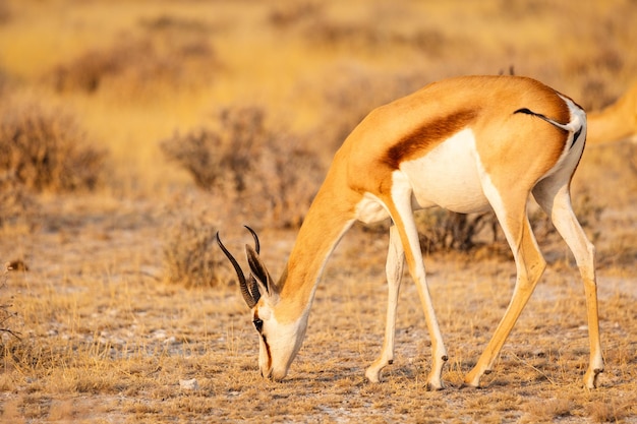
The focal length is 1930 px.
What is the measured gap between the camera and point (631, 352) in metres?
14.2

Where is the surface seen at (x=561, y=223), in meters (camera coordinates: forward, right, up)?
(12.56, 1.58, -0.07)

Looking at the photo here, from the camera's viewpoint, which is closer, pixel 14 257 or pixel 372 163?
pixel 372 163

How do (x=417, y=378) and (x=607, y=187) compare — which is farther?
(x=607, y=187)

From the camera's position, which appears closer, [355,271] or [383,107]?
[383,107]

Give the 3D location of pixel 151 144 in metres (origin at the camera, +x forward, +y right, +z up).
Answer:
(32.12, -2.78, 1.12)

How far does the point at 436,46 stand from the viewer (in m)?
51.8

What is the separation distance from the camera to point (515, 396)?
12.2 m

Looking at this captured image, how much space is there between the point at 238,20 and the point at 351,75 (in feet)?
117

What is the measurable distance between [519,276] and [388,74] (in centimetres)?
2169

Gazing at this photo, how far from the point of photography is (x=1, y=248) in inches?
837

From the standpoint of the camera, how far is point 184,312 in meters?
16.7

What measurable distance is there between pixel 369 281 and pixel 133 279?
2.33 meters

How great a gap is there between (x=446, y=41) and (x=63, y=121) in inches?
1044

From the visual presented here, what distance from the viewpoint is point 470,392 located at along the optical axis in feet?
40.4

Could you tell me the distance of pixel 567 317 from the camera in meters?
16.3

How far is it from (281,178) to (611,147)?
789 cm

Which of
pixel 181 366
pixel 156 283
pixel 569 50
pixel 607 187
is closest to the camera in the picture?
pixel 181 366

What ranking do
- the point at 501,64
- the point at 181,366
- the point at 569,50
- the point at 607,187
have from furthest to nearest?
the point at 569,50 > the point at 501,64 > the point at 607,187 > the point at 181,366

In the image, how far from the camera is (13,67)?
44281mm

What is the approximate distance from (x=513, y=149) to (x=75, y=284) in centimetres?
792

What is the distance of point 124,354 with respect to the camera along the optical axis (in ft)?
46.3

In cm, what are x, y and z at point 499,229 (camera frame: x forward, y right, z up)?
(2098, 196, -19)
